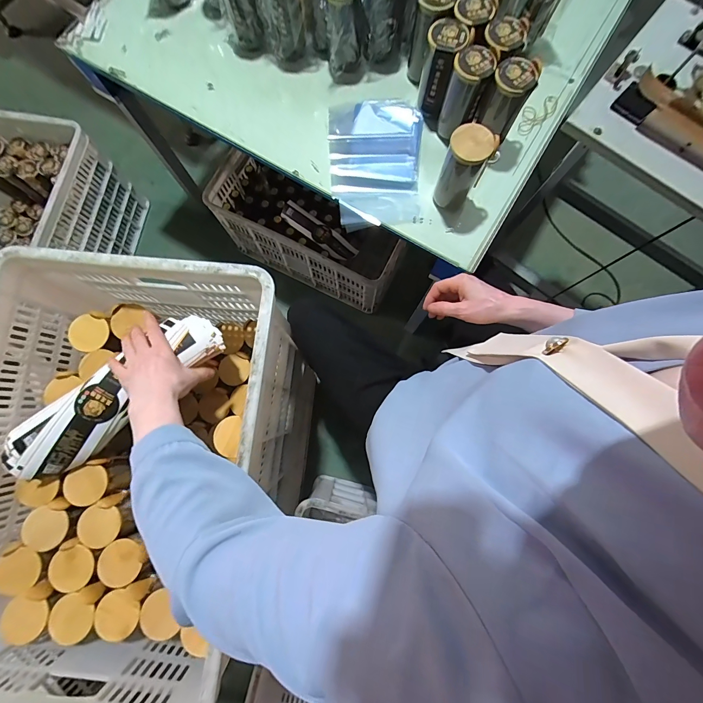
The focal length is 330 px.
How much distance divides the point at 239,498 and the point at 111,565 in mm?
339

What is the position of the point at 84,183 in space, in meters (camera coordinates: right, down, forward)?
(-0.804, -0.506, 0.999)

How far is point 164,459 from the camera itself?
0.348m

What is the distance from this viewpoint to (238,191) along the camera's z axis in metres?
1.043

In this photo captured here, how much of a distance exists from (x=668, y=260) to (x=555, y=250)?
581mm

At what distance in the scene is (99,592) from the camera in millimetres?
511

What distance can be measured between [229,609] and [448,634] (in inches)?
6.86

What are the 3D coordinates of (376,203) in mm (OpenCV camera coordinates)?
(48, -283, 635)

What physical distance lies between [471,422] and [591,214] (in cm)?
89.3

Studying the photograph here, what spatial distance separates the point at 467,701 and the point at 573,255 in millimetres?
1508

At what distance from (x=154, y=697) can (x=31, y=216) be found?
4.517 ft

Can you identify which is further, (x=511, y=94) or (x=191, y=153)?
(x=191, y=153)

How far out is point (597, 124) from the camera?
0.495m

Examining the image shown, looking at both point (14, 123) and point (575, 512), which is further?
point (14, 123)

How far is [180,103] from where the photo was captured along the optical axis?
0.659m

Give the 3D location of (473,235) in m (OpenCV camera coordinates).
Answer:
(0.233, -0.220, 0.630)

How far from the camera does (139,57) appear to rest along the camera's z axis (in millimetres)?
682

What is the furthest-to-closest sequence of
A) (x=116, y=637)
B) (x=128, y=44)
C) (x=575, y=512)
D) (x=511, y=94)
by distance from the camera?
(x=128, y=44), (x=511, y=94), (x=116, y=637), (x=575, y=512)

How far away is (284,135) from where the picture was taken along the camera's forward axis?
2.190 feet

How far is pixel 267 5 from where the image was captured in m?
0.620

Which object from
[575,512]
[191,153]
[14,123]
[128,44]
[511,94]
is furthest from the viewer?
[191,153]

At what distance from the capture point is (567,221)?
4.077 feet

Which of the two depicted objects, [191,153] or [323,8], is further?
[191,153]
